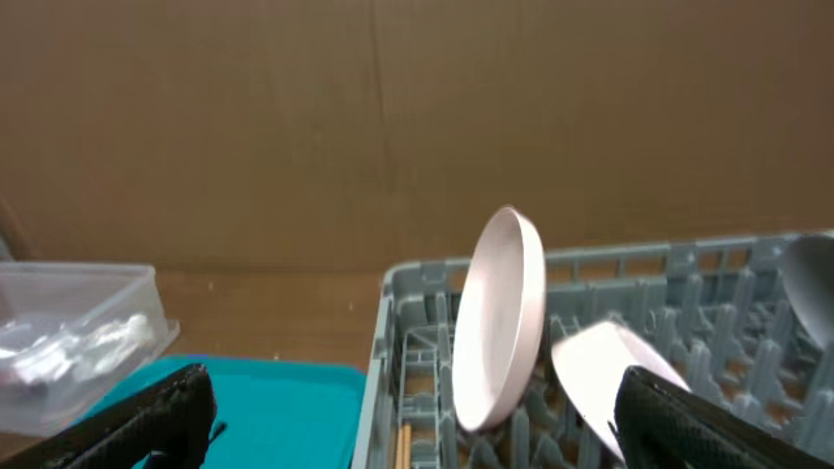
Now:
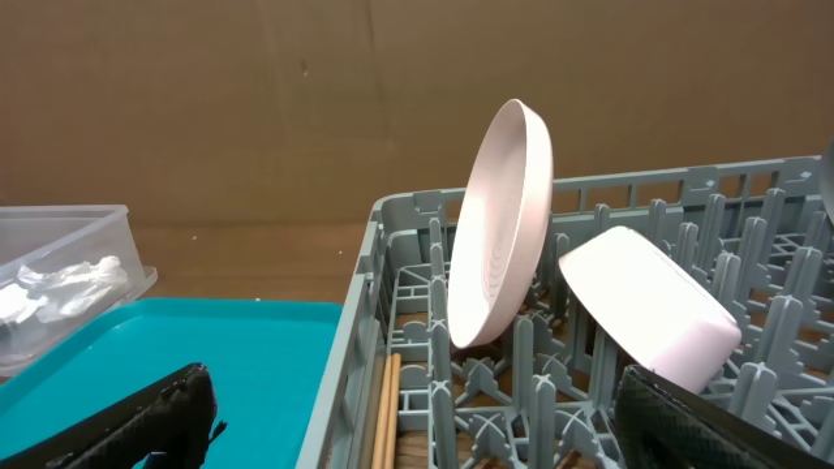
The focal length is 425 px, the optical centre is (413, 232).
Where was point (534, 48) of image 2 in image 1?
[532, 123]
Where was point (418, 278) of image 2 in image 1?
[425, 341]
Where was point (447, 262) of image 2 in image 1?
[451, 325]
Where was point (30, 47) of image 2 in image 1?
[64, 109]
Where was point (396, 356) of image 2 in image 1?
[407, 427]
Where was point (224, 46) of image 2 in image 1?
[245, 113]
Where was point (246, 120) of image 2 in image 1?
[263, 179]
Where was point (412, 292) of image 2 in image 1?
[419, 357]
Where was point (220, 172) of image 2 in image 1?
[237, 224]
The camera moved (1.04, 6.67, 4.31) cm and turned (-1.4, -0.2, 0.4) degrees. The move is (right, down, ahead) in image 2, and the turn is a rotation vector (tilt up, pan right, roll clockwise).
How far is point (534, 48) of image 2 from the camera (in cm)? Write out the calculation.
Same point in image 1: (532, 123)
Lens distortion: small
With the camera's turn undone = (532, 123) rotated by (1.4, 0.2, -0.4) degrees = (534, 111)
Parallax in y = 111 - 48 = 63 px
Pixels from centre = 111 - 232 = -121 px
Depth = (focal length * move down - pixels from centre * move ahead) / parallax = (425 * 6.67 - (-121) * 4.31) / 63 = (2834.75 - (-521.51)) / 63 = 3356.26 / 63 = 53.3 cm
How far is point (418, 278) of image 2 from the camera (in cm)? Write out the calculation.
Same point in image 1: (425, 341)
Lens distortion: small
With the camera's turn undone = (425, 341) rotated by (1.4, 0.2, -0.4) degrees = (427, 330)
Parallax in y = 330 - 278 = 52 px
Pixels from centre = 330 - 232 = 98 px
Depth = (focal length * move down - pixels from centre * move ahead) / parallax = (425 * 6.67 - 98 * 4.31) / 52 = (2834.75 - 422.38) / 52 = 2412.37 / 52 = 46.4 cm
